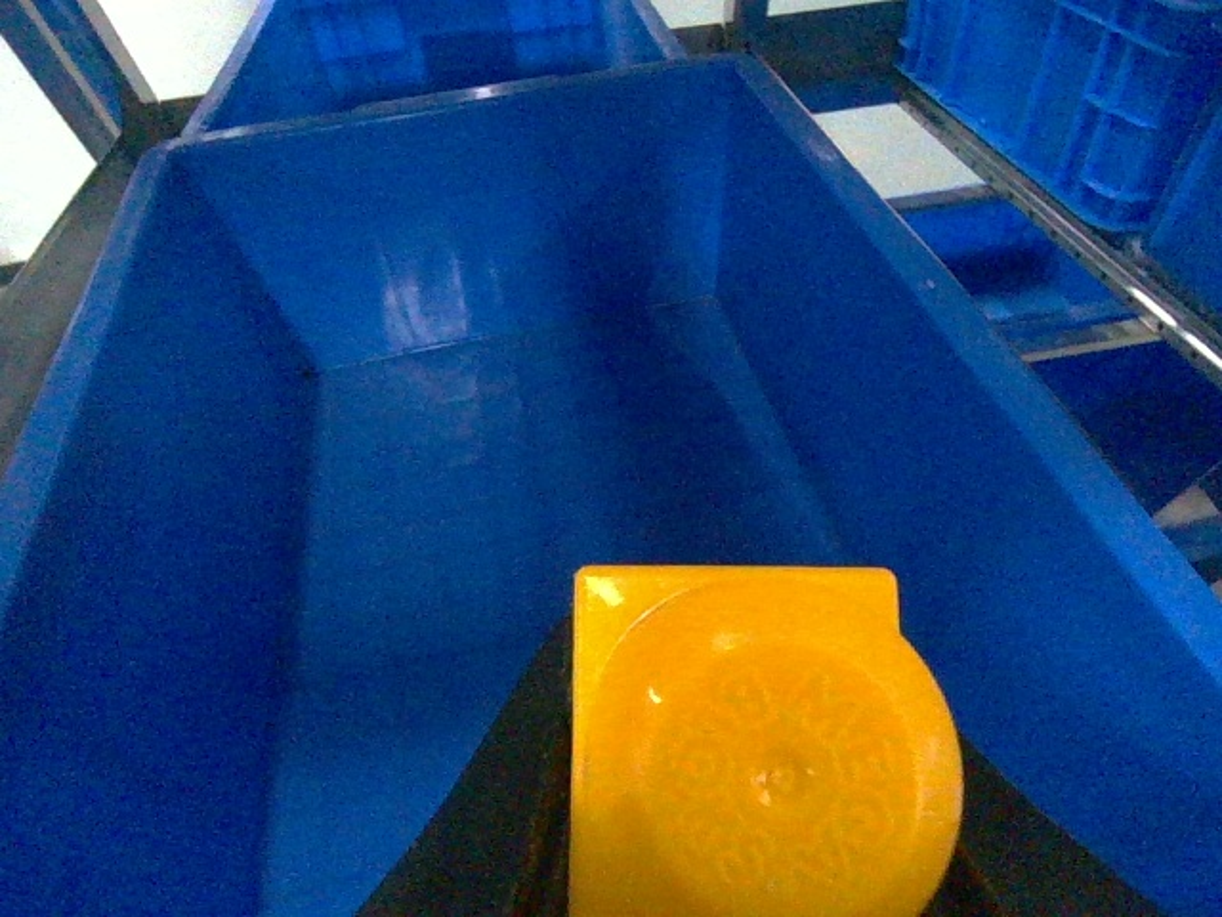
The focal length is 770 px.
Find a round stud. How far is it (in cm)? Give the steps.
Location: (764, 755)
Endpoints: (571, 741), (959, 741)
Apparent size = 959 − 571 = 388 px
True size ≈ 3.3 cm
Depth = focal length × true size / apparent size = 770 × 3.3 / 388 = 6.5 cm
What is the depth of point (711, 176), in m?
0.504
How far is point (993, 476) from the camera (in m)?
0.267
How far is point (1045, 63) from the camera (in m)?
0.646
